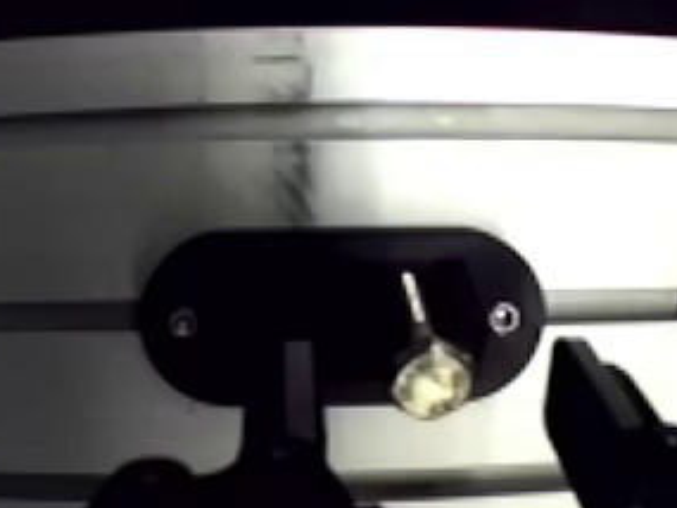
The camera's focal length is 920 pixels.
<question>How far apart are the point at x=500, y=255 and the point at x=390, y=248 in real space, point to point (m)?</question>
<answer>Close to 0.028 metres.</answer>
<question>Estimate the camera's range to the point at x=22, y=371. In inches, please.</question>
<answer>Around 9.3 inches.</answer>
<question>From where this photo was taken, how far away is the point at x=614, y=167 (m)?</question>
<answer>Approximately 0.238 metres.</answer>
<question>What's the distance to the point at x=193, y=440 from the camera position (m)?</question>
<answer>0.242 metres from the camera.</answer>
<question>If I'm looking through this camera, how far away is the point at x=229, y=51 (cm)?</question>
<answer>The depth is 22.7 centimetres.</answer>
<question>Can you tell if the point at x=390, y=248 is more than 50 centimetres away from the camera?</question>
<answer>No.</answer>
